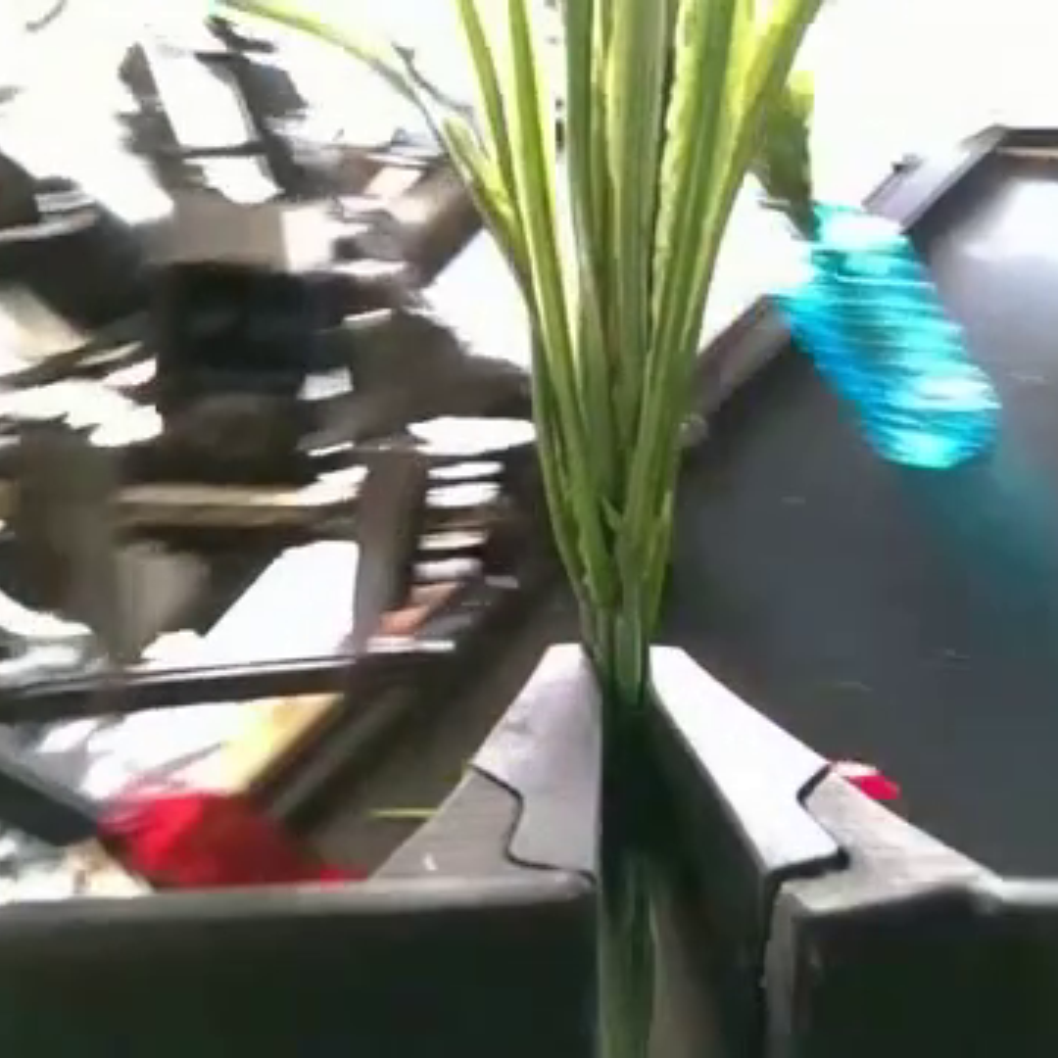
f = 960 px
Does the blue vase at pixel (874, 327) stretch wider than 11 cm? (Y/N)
N
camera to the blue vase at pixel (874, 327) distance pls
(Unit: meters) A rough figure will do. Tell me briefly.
The depth of the blue vase at pixel (874, 327) is 0.44 m.
